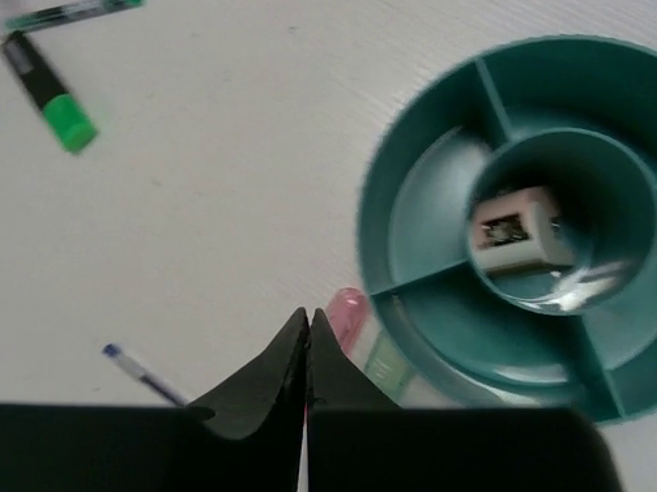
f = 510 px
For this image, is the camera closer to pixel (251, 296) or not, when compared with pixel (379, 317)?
no
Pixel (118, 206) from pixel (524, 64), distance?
about 27.2 cm
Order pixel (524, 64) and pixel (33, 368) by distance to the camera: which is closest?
pixel (524, 64)
